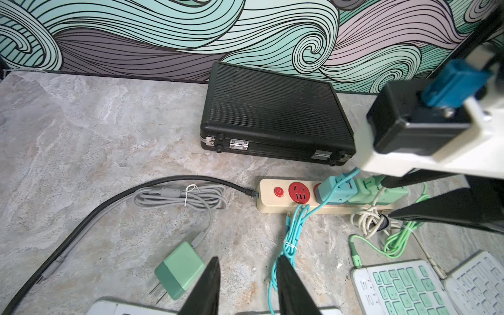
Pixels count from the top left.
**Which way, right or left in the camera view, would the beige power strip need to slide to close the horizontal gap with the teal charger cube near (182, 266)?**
left

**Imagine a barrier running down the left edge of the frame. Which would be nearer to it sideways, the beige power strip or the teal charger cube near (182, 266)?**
the teal charger cube

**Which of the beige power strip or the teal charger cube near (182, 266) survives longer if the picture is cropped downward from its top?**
the teal charger cube

